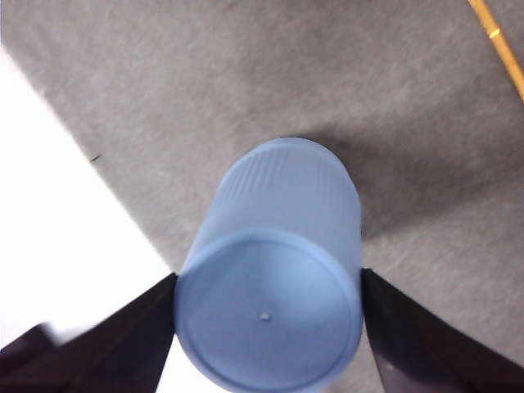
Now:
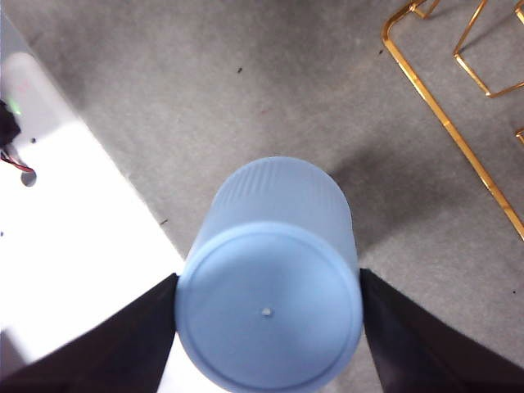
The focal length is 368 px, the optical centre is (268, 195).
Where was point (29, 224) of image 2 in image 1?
out of view
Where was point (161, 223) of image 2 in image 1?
[92, 160]
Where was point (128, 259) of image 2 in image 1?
[52, 206]
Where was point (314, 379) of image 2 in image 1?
moved
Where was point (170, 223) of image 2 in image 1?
[104, 160]
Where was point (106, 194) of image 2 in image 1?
[15, 118]
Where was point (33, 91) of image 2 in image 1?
out of view
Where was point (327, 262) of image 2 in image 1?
moved
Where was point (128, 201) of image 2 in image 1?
[45, 129]
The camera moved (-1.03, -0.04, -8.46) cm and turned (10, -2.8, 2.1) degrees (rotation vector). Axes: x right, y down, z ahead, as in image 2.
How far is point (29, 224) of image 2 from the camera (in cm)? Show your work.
In image 1: out of view, so can't triangulate
Depth ≈ 38.6 cm
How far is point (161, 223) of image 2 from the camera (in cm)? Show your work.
In image 1: (92, 160)
Lens distortion: small
Corrected for the turn = (92, 160) rotated by (-10, 2.8, -2.1) degrees = (114, 230)
Shift in x = 114 - 161 = -47 px
Pixels from centre = 114 - 268 = -154 px
Depth = (focal length * move right - pixels from centre * move ahead) / shift = (368 * (-1.03) - (-154) * (-8.46)) / (-47) = (-379.04 - 1302.84) / (-47) = -1681.88 / (-47) = 35.8 cm
